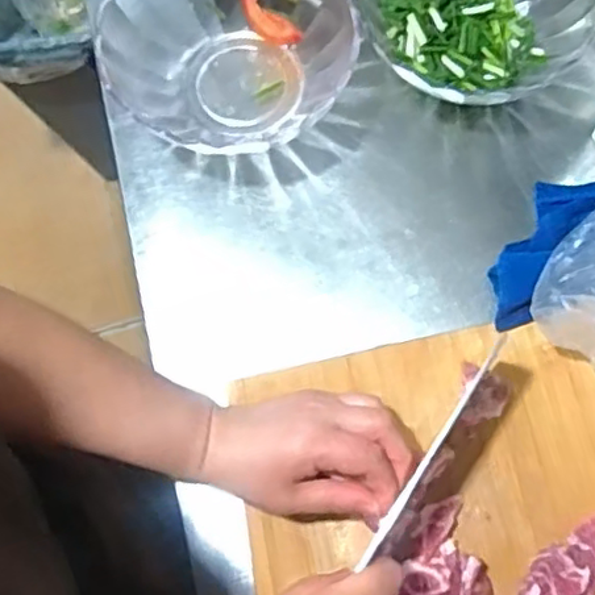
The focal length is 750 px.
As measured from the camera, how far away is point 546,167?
0.60m

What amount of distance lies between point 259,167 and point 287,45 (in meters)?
0.12

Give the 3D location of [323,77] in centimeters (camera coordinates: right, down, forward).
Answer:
(2.3, -18.6, 62.7)

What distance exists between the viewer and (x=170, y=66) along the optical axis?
66.8 centimetres

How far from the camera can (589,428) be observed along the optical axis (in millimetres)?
504

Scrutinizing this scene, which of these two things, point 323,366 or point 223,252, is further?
point 223,252

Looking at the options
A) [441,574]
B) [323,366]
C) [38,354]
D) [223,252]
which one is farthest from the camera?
[223,252]

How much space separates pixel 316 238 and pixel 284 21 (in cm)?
19.4

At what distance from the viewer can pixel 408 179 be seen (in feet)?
2.00

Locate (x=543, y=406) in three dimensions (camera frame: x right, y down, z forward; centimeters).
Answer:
(17.6, 7.8, 51.8)

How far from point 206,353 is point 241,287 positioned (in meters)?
0.06

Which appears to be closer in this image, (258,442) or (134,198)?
(258,442)

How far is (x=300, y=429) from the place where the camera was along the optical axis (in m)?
0.46

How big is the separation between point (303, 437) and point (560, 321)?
0.20m

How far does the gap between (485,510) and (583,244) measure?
7.80 inches

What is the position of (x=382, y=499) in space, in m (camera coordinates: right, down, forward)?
(0.054, 0.126, 0.468)

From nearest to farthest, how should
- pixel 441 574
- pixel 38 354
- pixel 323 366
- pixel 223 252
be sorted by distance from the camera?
pixel 38 354, pixel 441 574, pixel 323 366, pixel 223 252

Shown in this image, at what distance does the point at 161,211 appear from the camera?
2.034ft

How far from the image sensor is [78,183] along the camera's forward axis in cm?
165.5

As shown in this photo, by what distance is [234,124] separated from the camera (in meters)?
0.64

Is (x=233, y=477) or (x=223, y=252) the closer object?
(x=233, y=477)

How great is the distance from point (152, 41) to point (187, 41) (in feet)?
0.10

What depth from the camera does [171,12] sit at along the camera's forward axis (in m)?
0.66
